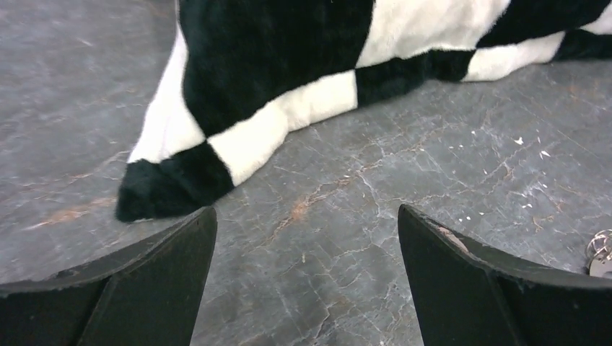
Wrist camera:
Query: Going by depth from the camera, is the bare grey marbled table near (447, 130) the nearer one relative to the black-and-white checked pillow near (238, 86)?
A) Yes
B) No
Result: B
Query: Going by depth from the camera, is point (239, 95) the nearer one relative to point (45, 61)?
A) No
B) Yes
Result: B
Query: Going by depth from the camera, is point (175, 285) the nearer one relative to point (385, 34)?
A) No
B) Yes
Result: B
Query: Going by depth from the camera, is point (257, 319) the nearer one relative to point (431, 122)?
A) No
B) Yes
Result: B
